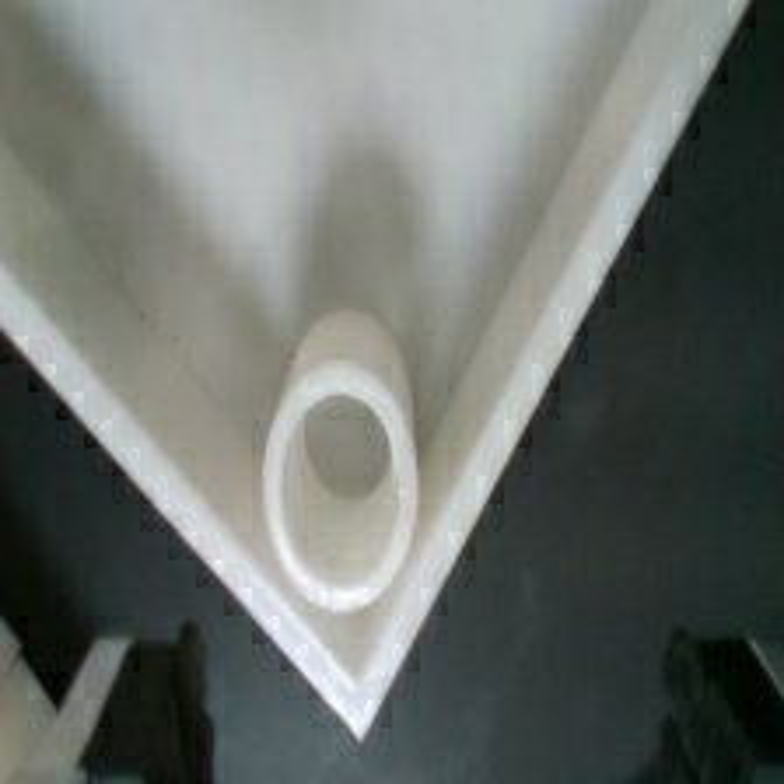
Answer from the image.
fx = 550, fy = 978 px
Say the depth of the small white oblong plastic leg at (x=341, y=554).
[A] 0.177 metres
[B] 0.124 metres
B
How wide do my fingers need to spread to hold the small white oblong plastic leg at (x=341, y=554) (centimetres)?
3.0 centimetres.
